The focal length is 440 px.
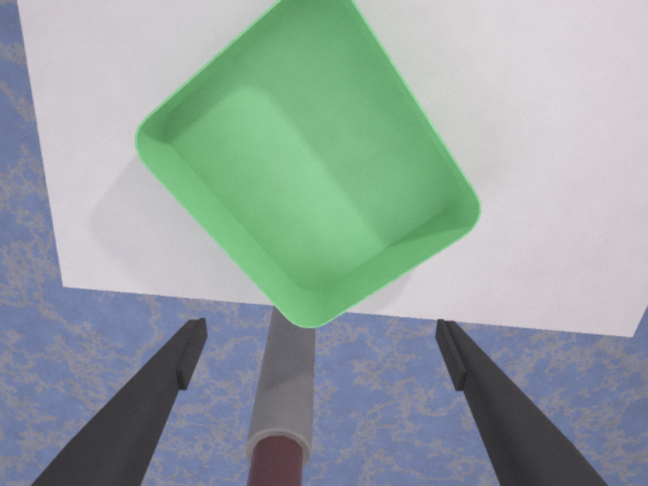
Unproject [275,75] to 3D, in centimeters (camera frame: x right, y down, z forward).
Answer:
(-4.5, -15.7, 41.1)

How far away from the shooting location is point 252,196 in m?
0.459

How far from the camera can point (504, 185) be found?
457 millimetres

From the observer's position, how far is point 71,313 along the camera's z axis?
150.4 centimetres

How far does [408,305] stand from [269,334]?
351 millimetres

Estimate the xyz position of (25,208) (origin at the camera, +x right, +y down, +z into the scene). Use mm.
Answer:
(-919, -108, 1348)

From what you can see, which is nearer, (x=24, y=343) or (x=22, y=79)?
(x=22, y=79)

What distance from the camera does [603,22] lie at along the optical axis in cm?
39.5

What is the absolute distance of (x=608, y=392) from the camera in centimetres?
164.2

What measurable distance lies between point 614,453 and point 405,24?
2.049 m

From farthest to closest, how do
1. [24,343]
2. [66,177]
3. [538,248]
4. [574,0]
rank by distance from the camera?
[24,343]
[538,248]
[66,177]
[574,0]

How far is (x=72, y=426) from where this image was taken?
5.637 ft

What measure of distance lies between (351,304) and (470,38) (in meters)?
0.271

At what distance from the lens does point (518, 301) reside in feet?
1.686

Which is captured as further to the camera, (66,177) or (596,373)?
(596,373)

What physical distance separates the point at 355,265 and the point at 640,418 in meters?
1.814

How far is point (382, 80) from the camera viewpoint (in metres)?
0.412
